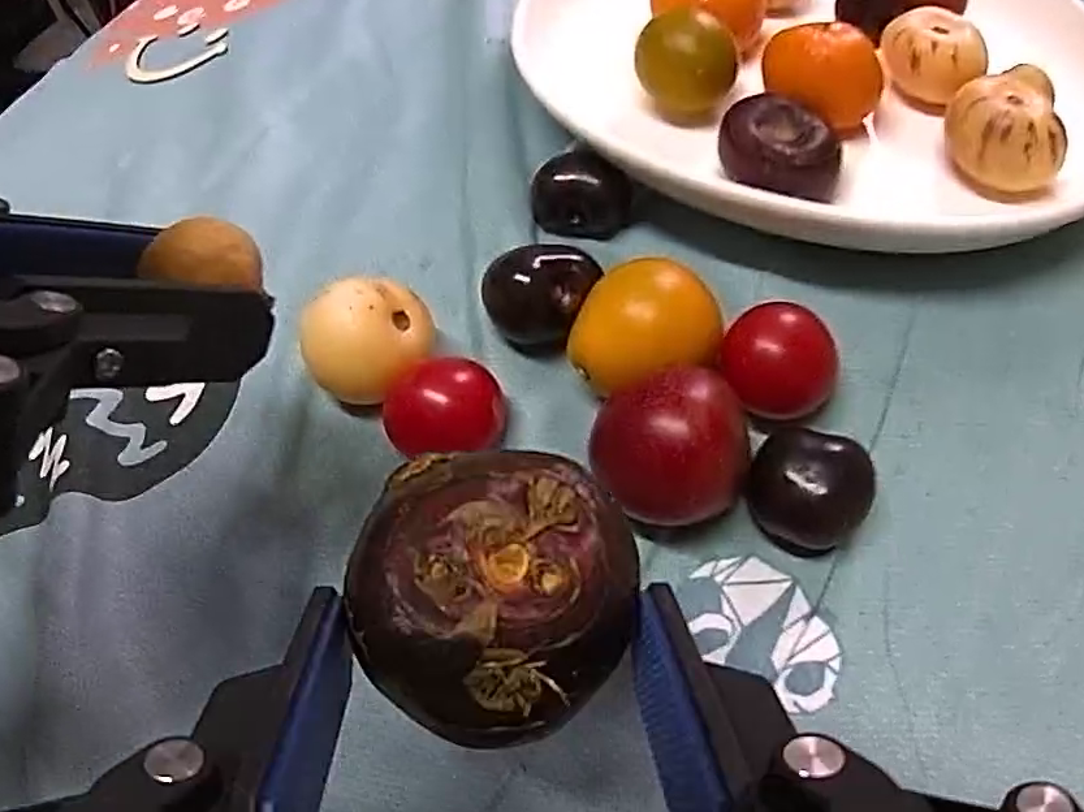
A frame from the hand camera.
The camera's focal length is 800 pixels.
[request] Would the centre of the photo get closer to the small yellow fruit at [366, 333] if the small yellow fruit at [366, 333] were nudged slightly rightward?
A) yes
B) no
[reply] A
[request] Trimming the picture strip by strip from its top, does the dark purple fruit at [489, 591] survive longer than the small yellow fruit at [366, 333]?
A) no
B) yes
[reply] B
